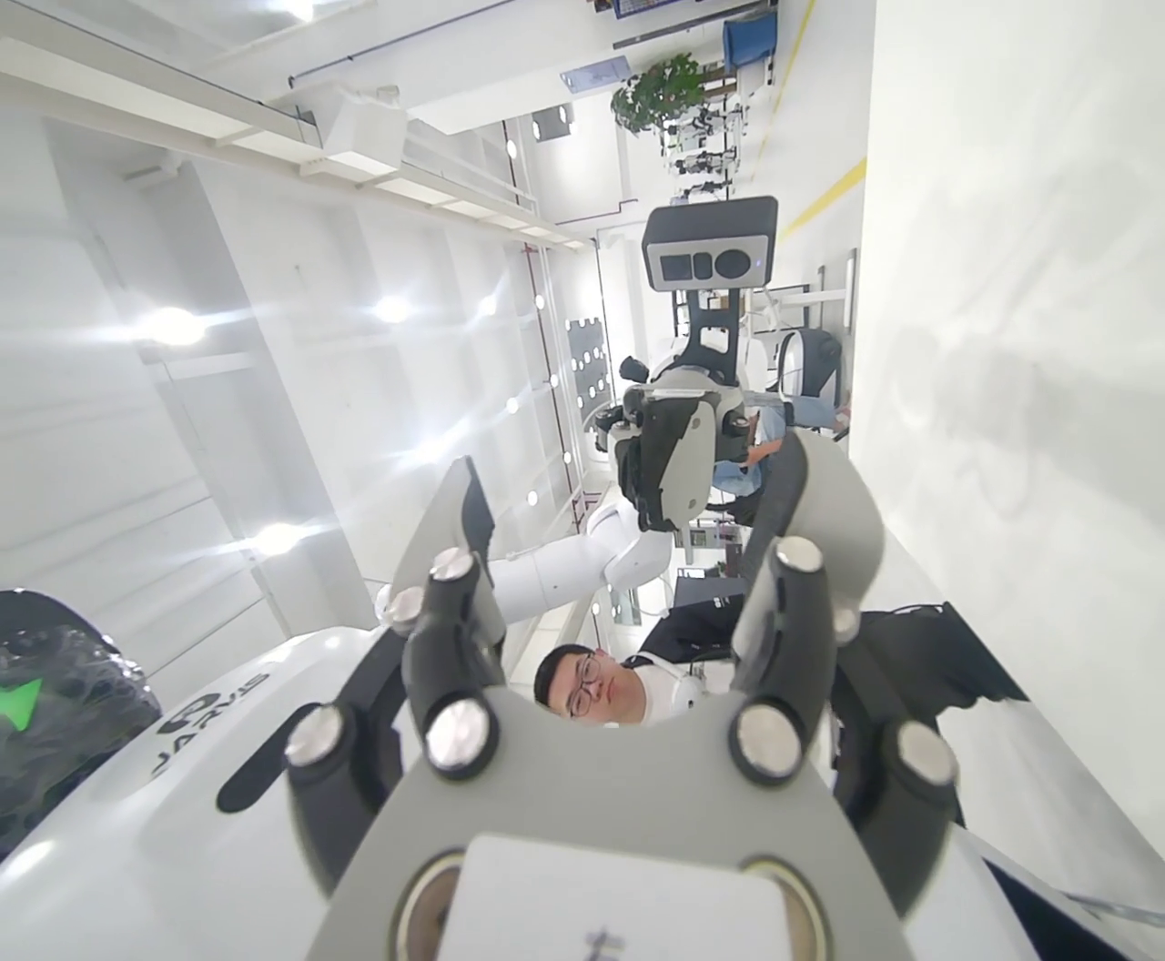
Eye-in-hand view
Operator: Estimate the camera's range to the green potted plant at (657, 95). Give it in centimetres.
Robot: roughly 430.8 centimetres
